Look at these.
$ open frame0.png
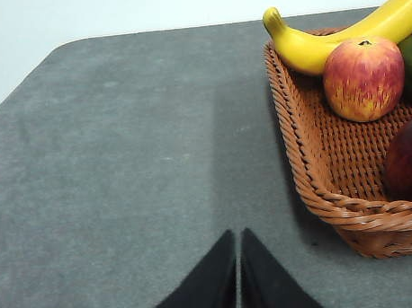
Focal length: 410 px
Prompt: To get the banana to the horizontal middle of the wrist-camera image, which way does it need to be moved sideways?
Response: left

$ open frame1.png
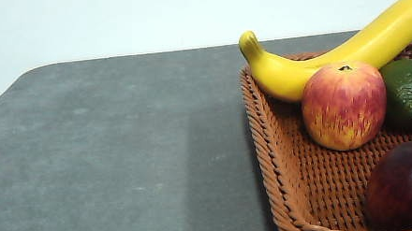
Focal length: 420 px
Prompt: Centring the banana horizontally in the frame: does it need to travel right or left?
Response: left

